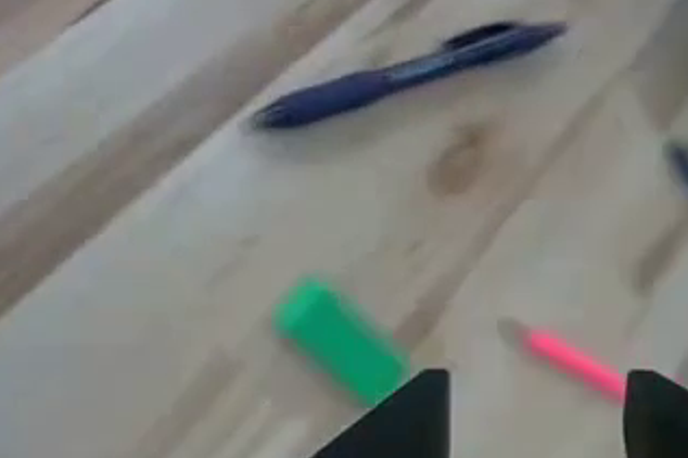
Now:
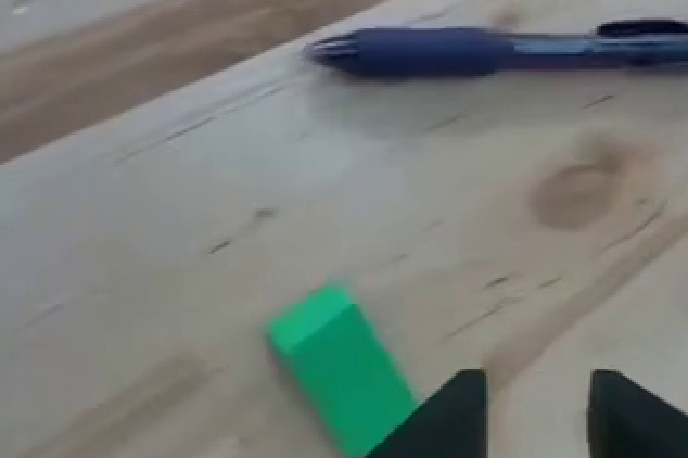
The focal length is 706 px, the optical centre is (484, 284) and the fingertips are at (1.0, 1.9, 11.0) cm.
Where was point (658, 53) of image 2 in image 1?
[494, 50]
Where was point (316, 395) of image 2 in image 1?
[316, 356]
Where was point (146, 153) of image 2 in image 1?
[158, 222]
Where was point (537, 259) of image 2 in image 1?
[440, 222]
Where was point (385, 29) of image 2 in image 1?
[299, 91]
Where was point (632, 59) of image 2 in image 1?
[476, 60]
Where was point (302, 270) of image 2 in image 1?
[285, 272]
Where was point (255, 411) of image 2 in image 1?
[278, 377]
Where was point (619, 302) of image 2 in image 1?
[503, 239]
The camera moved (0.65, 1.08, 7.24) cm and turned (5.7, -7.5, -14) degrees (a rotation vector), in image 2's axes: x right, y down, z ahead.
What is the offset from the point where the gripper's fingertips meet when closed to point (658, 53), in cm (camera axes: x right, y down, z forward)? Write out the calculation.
Same point in image 1: (494, 50)
Lens distortion: small
Corrected for the turn = (494, 50) rotated by (-5.7, 7.5, 14) degrees = (632, 143)
Shift in y = 143 - 53 = 90 px
Pixels from centre = 143 - 284 = -141 px
Depth = (focal length * move down - pixels from centre * move ahead) / shift = (706 * 1.08 - (-141) * 7.24) / 90 = (762.48 - (-1020.84)) / 90 = 1783.32 / 90 = 19.8 cm
Right of the camera = (x - centre x) * depth / focal length = (658 - 484) * 19.8 / 706 = 4.9 cm
Down from the camera = (y - centre y) * depth / focal length = (53 - 284) * 19.8 / 706 = -6.5 cm
Offset = (right, down, depth) - fingertips = (4.9, -6.5, 19.8) - (1.0, 1.9, 11.0) = (3.9, -8.4, 8.8) cm
If I closed now, would that point be between the fingertips? no
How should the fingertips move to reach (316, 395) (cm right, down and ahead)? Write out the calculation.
Same point in image 1: (316, 356)
Lens distortion: small
Corrected for the turn = (316, 356) rotated by (-5.7, 7.5, 14) degrees = (388, 393)
Shift in x = 388 - 316 = 72 px
Pixels from centre = 388 - 484 = -96 px
Depth = (focal length * move right - pixels from centre * move ahead) / shift = (706 * 0.65 - (-96) * 7.24) / 72 = (458.9 - (-695.04)) / 72 = 1153.94 / 72 = 16.0 cm
Right of the camera = (x - centre x) * depth / focal length = (316 - 484) * 16.0 / 706 = -3.8 cm
Down from the camera = (y - centre y) * depth / focal length = (395 - 284) * 16.0 / 706 = 2.5 cm
Offset = (right, down, depth) - fingertips = (-3.8, 2.5, 16.0) - (1.0, 1.9, 11.0) = (-4.8, 0.6, 5.0) cm
If I closed now, would that point be between the fingertips? no
